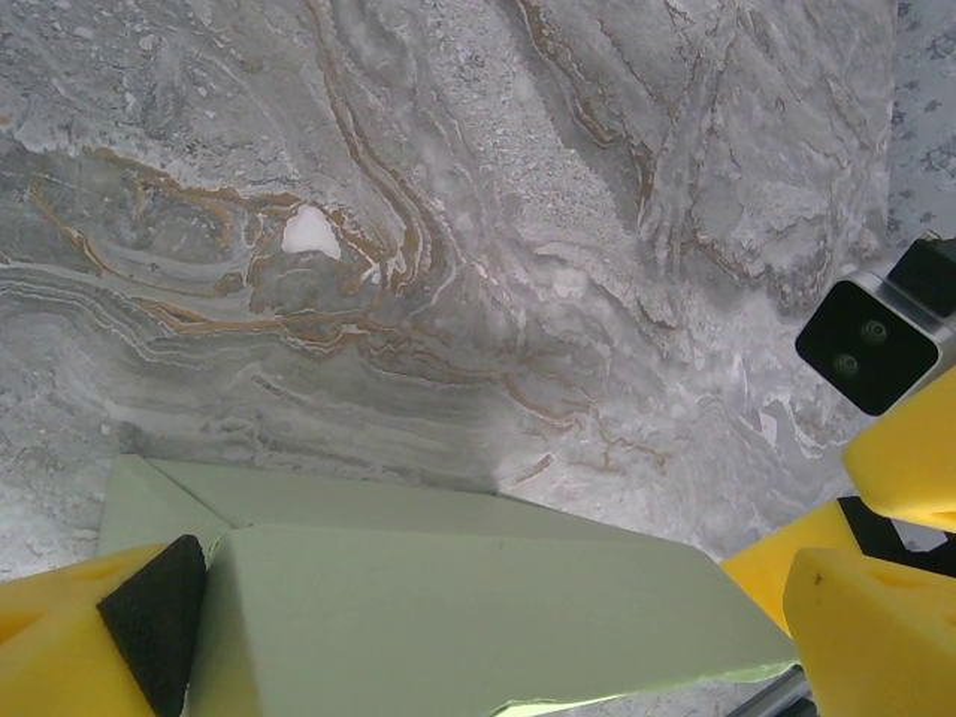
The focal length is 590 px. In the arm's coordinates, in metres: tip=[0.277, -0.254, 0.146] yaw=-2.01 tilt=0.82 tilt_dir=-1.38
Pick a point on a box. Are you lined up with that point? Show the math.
Box: pixel (478, 613)
Where the gripper would land if lowered straight down: (402, 539)
Offset right in the image ~ 0.008 m
Offset up in the image ~ -0.012 m
Image right, in the arm's axes = (cos(yaw), sin(yaw)) = (cos(-2.01), sin(-2.01)) = (-0.425, -0.905)
Image up, in the arm's axes = (-sin(yaw), cos(yaw)) = (0.905, -0.425)
Move = offset right * image right + offset up * image up = 0.008 * (-0.425, -0.905) + (-0.012) * (0.905, -0.425) = (-0.014, -0.002) m
Target = tip + move = (0.277, -0.254) + (-0.014, -0.002) = (0.263, -0.256) m
Distance to move = sqrt((-0.014)**2 + (-0.002)**2) = 0.014 m
Lined up (within 0.02 m)? 0.014 < 0.02, so yes
